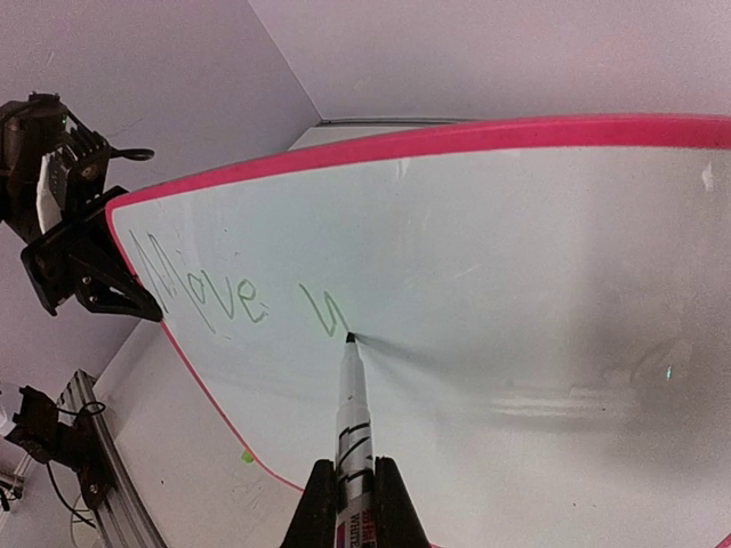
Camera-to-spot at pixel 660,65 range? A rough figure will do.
0.33 m.

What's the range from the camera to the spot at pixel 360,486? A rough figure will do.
0.08 m.

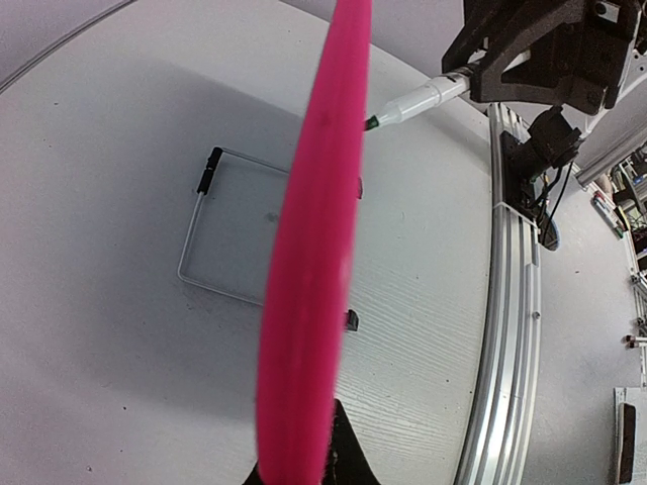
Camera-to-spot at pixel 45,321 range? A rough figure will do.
0.23 m.

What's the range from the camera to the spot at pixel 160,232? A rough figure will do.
0.30 m.

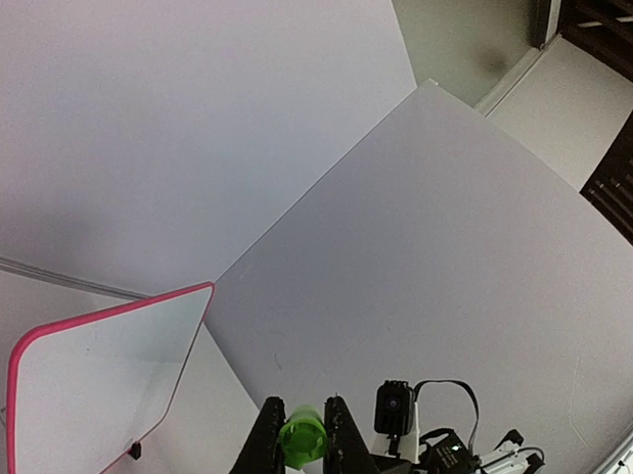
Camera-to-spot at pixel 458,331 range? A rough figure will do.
0.73 m.

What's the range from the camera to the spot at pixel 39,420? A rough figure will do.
0.19 m.

